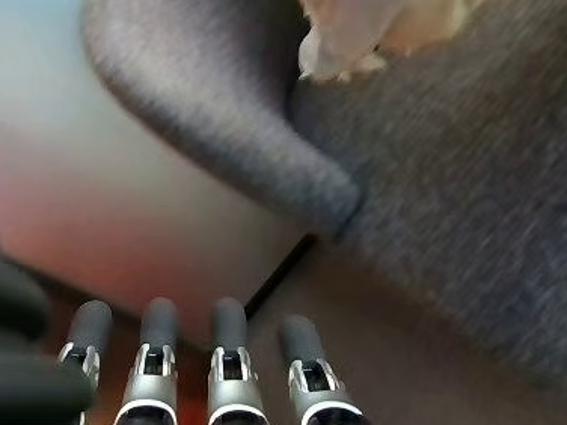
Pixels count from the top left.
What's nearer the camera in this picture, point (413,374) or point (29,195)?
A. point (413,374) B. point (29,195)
A

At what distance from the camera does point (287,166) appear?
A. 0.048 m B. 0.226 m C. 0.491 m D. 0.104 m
C

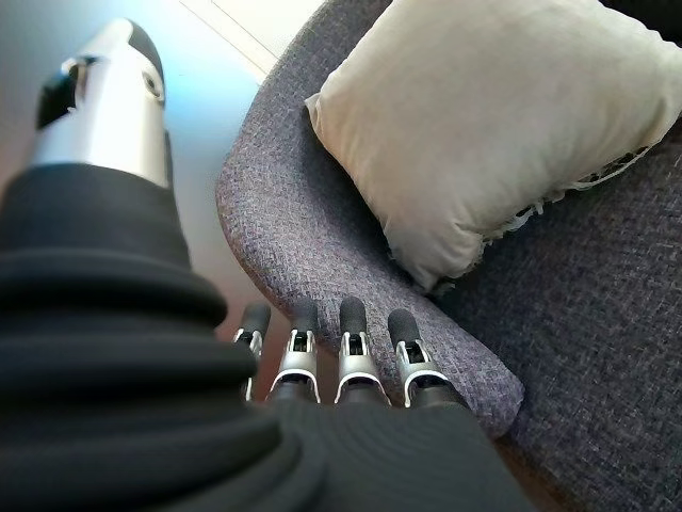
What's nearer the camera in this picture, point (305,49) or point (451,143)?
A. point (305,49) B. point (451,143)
B

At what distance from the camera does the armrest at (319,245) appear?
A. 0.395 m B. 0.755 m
A

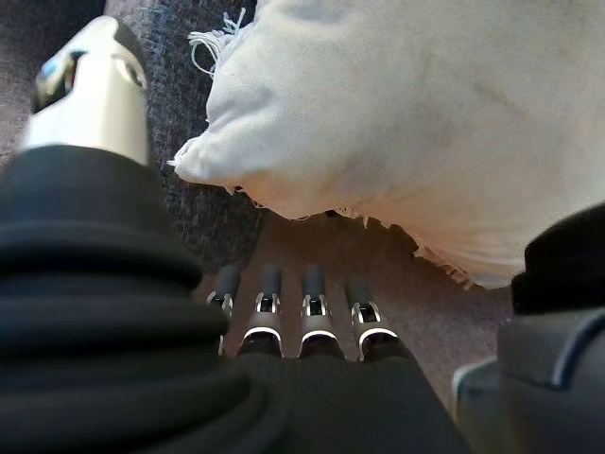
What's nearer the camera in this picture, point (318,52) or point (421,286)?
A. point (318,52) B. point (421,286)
A

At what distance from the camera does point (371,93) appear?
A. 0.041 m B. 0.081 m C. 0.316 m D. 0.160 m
D

